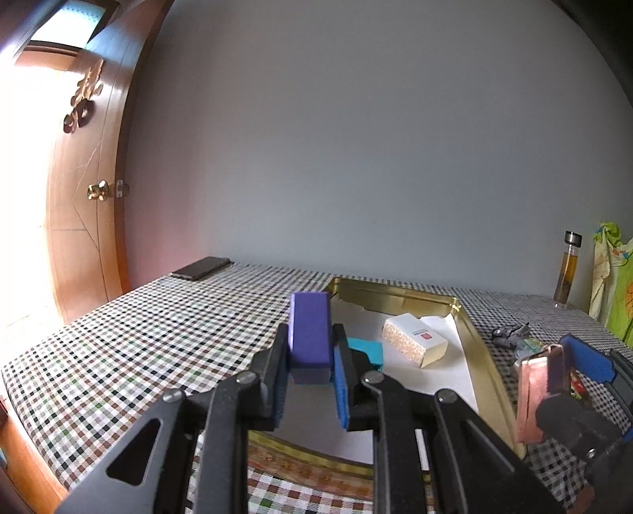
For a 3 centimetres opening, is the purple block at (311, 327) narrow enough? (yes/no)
Yes
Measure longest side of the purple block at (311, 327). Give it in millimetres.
Approximately 43 millimetres
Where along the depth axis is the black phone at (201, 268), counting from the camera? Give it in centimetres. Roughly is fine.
Approximately 50 centimetres
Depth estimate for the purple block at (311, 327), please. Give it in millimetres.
Approximately 104 millimetres
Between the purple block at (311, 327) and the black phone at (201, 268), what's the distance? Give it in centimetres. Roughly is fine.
Approximately 47 centimetres
